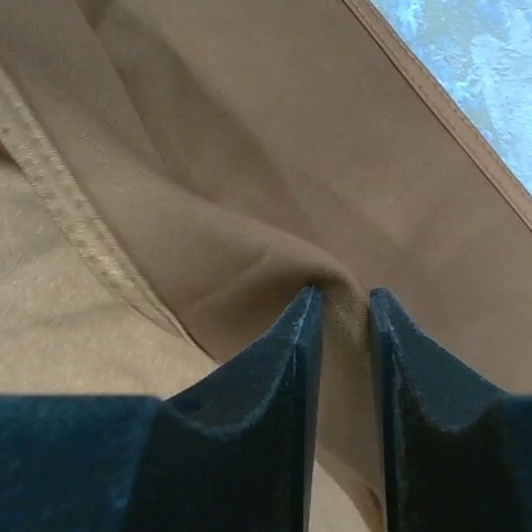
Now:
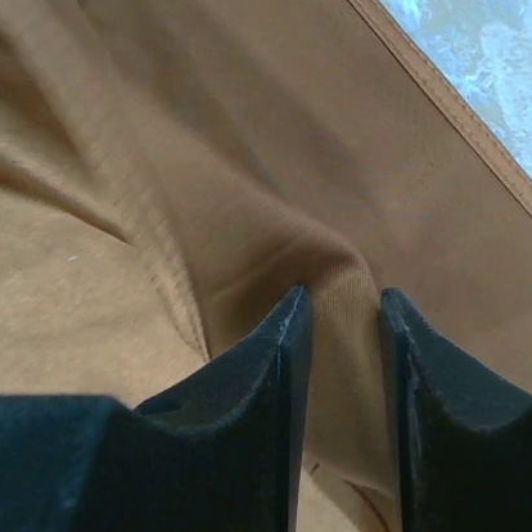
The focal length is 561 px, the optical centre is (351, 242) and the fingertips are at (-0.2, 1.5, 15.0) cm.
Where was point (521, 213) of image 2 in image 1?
[506, 209]
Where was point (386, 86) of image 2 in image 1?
[385, 91]
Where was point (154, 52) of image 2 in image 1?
[173, 54]
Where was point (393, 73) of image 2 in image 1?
[392, 79]
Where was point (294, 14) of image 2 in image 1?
[302, 22]
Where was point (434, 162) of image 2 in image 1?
[428, 161]
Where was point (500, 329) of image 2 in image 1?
[487, 319]
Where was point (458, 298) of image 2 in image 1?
[447, 291]
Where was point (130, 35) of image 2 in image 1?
[150, 38]
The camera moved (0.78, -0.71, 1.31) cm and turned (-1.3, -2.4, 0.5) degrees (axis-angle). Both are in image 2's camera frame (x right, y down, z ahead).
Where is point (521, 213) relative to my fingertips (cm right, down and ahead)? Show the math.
Same point in image 1: (506, 209)
Lens distortion: small
Corrected for the turn = (506, 209) rotated by (1.3, 2.4, -0.5) degrees = (532, 194)
Disparity in y = 194 - 213 = -19 px
Pixels from centre = 194 - 242 = -48 px
Depth = (focal length · move down - pixels from centre · move ahead) / disparity = (561 · (-0.71) - (-48) · 1.31) / (-19) = (-398.31 - (-62.88)) / (-19) = -335.43 / (-19) = 17.7 cm
Right of the camera = (x - centre x) · depth / focal length = (521 - 351) · 17.7 / 561 = 5.4 cm
Down from the camera = (y - centre y) · depth / focal length = (213 - 242) · 17.7 / 561 = -0.9 cm
Offset = (right, down, depth) - fingertips = (5.4, -0.9, 17.7) - (-0.2, 1.5, 15.0) = (5.6, -2.4, 2.7) cm
If I closed now, would that point be between the fingertips? no
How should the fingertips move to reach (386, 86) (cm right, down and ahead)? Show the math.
Same point in image 1: (385, 91)
Lens distortion: small
Corrected for the turn = (385, 91) rotated by (1.3, 2.4, -0.5) degrees = (408, 76)
Disparity in x = 408 - 386 = 22 px
Pixels from centre = 408 - 351 = 57 px
Depth = (focal length · move right - pixels from centre · move ahead) / disparity = (561 · 0.78 - 57 · 1.31) / 22 = (437.58 - 74.67) / 22 = 362.91 / 22 = 16.5 cm
Right of the camera = (x - centre x) · depth / focal length = (386 - 351) · 16.5 / 561 = 1.0 cm
Down from the camera = (y - centre y) · depth / focal length = (86 - 242) · 16.5 / 561 = -4.6 cm
Offset = (right, down, depth) - fingertips = (1.0, -4.6, 16.5) - (-0.2, 1.5, 15.0) = (1.2, -6.1, 1.5) cm
If I closed now, would that point be between the fingertips? no
